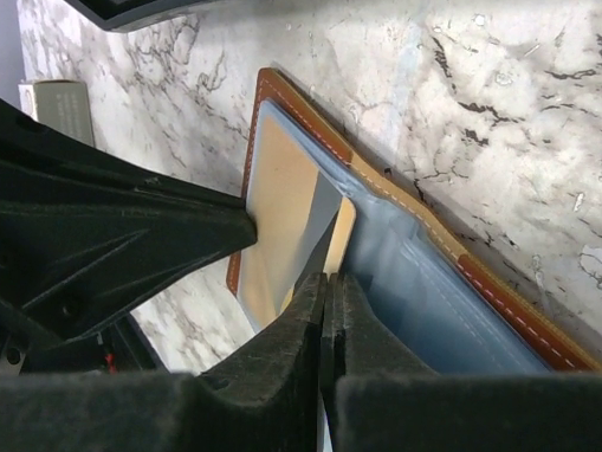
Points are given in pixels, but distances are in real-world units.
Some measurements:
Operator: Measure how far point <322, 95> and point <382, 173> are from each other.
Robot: About 3.4 cm apart.
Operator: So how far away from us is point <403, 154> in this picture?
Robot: Estimated at 13.4 cm.
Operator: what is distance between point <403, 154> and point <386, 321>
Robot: That's roughly 4.5 cm.
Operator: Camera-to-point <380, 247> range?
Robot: Its depth is about 13.5 cm.
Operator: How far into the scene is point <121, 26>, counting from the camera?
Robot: Estimated at 19.9 cm.
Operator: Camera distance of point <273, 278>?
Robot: Close to 18.5 cm.
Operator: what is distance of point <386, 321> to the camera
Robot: It's 13.8 cm away.
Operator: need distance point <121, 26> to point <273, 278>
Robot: I get 11.1 cm.
